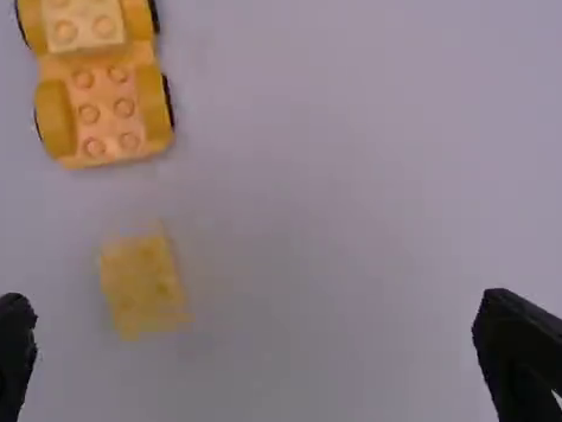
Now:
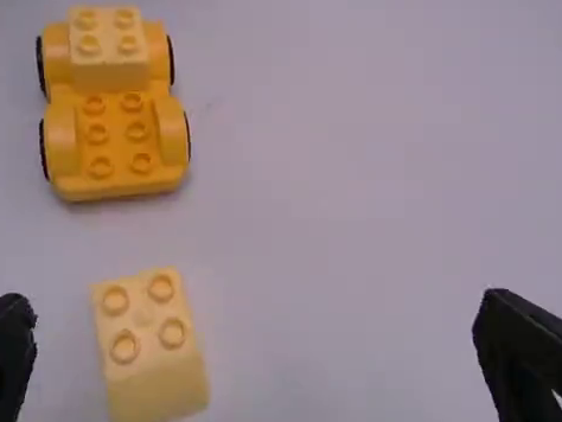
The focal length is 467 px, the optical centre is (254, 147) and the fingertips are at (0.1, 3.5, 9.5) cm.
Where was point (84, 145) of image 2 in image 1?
[77, 124]
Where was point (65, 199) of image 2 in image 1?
[69, 166]
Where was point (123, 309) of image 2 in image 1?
[122, 276]
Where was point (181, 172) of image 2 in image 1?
[167, 145]
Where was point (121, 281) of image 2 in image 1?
[119, 254]
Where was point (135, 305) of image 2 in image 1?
[131, 272]
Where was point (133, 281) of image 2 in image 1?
[129, 254]
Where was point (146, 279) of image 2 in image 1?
[139, 250]
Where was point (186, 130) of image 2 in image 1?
[166, 104]
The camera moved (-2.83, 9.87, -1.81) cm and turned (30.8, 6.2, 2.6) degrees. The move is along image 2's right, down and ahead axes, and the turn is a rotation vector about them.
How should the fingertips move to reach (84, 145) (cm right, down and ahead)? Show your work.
In image 1: (77, 124)
Lens distortion: small
Corrected for the turn = (77, 124) rotated by (-30.8, -6.2, -2.6) degrees = (-9, 414)
Disparity in y = 414 - 145 = 269 px
Pixels from centre = 414 - 147 = 267 px
Depth = (focal length * move down - pixels from centre * move ahead) / disparity = (467 * 9.87 - 267 * (-1.81)) / 269 = (4609.29 - (-483.27)) / 269 = 5092.56 / 269 = 18.9 cm
Right of the camera = (x - centre x) * depth / focal length = (84 - 254) * 18.9 / 467 = -6.9 cm
Down from the camera = (y - centre y) * depth / focal length = (145 - 147) * 18.9 / 467 = -0.1 cm
From the fingertips = (right, down, depth) - fingertips = (-6.9, -0.1, 18.9) - (0.1, 3.5, 9.5) = (-7.0, -3.6, 9.4) cm
Between the fingers? no
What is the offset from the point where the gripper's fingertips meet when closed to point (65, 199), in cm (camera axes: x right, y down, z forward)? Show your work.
In image 1: (69, 166)
Lens distortion: small
Corrected for the turn = (69, 166) rotated by (-30.8, -6.2, -2.6) degrees = (-32, 476)
Disparity in y = 476 - 199 = 277 px
Pixels from centre = 476 - 147 = 329 px
Depth = (focal length * move down - pixels from centre * move ahead) / disparity = (467 * 9.87 - 329 * (-1.81)) / 277 = (4609.29 - (-595.49)) / 277 = 5204.78 / 277 = 18.8 cm
Right of the camera = (x - centre x) * depth / focal length = (65 - 254) * 18.8 / 467 = -7.6 cm
Down from the camera = (y - centre y) * depth / focal length = (199 - 147) * 18.8 / 467 = 2.1 cm
From the fingertips = (right, down, depth) - fingertips = (-7.6, 2.1, 18.8) - (0.1, 3.5, 9.5) = (-7.7, -1.4, 9.3) cm
Between the fingers? no
